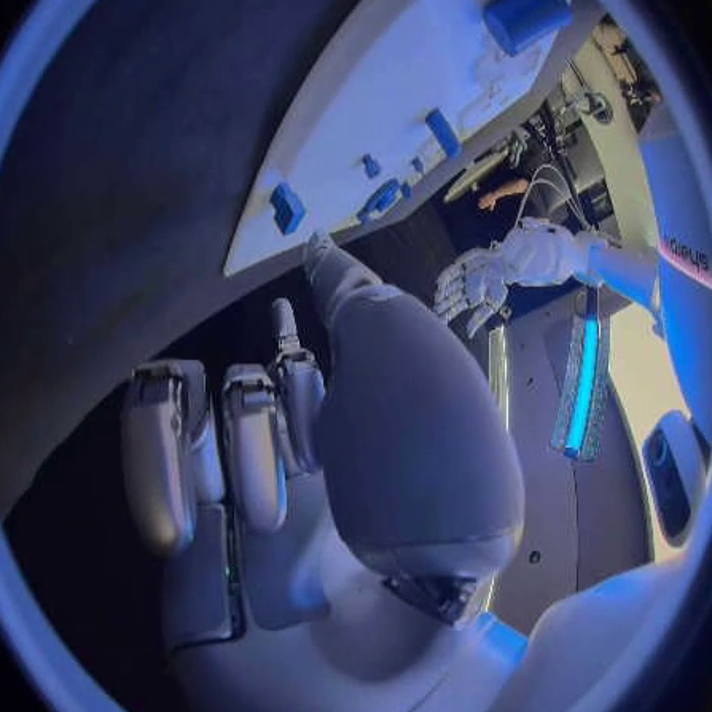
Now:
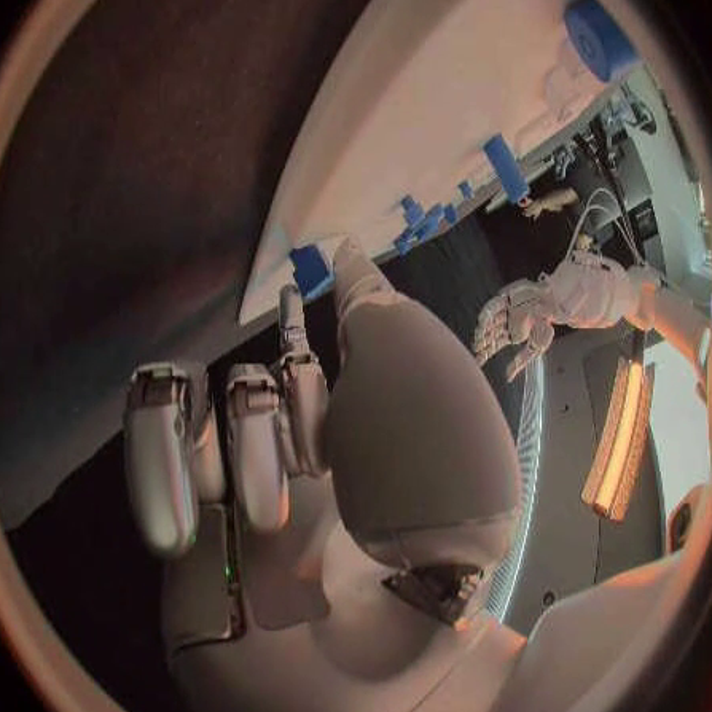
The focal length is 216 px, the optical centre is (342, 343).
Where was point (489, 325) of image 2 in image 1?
[447, 290]
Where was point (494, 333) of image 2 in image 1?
[453, 298]
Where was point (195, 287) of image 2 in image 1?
[199, 220]
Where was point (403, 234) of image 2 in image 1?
[365, 208]
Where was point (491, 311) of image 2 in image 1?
[448, 277]
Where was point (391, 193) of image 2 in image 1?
[354, 152]
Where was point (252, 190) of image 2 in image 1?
[259, 136]
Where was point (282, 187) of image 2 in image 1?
[280, 137]
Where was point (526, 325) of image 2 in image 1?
[481, 288]
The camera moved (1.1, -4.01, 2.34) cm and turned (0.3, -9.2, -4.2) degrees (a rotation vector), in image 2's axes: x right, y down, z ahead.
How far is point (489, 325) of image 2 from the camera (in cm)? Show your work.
Same point in image 1: (447, 290)
Lens distortion: too large to triangulate
Estimated depth ≈ 34.3 cm
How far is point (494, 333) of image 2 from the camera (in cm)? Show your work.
Same point in image 1: (453, 298)
Lens distortion: too large to triangulate
Estimated depth ≈ 34.1 cm
